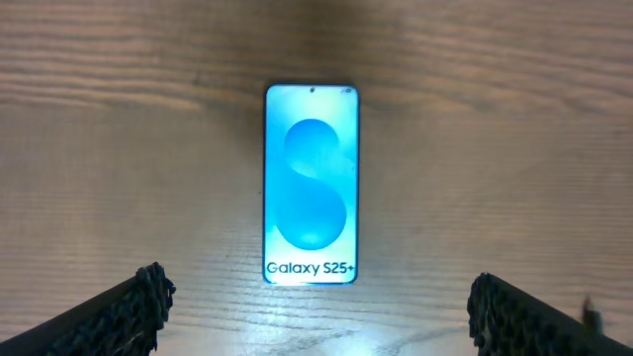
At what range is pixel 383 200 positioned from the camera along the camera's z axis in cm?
26.5

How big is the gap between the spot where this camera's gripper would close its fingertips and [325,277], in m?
0.166

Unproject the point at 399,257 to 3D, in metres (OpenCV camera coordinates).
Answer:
(0.066, 0.066, 0.267)

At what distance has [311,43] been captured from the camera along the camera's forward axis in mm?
260

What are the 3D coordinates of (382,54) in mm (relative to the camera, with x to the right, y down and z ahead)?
(52, -101, 263)

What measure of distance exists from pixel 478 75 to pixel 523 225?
0.133m

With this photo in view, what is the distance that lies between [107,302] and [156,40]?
0.241m

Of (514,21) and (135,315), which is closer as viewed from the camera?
(135,315)

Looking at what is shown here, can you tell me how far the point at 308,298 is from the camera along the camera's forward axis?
10.38 inches

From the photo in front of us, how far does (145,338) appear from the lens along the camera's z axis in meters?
0.090

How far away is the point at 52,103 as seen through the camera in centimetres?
25.1

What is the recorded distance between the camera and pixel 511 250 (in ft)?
0.889

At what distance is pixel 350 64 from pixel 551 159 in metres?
0.189

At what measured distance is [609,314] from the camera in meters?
0.276

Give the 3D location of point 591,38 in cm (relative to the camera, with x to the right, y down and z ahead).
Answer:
(23.2, -11.9, 27.1)

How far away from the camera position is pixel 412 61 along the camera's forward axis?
264 millimetres

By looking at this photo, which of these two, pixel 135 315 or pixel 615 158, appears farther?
pixel 615 158

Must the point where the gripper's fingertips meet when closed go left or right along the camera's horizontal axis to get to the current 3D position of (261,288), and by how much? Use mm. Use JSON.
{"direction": "left", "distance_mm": 46}

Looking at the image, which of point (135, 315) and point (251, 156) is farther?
point (251, 156)

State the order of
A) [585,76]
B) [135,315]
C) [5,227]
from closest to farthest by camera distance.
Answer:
1. [135,315]
2. [5,227]
3. [585,76]

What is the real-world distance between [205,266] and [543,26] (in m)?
0.346

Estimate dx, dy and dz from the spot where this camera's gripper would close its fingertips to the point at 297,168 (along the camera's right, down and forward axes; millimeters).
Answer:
(-16, -41, 156)

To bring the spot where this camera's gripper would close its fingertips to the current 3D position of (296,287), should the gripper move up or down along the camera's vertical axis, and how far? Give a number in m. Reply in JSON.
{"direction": "down", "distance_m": 0.056}

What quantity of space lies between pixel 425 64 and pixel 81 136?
0.284 m

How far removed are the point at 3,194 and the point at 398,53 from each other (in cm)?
33.4

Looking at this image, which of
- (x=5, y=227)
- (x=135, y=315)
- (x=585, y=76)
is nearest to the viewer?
(x=135, y=315)

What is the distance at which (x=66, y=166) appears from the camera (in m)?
0.252
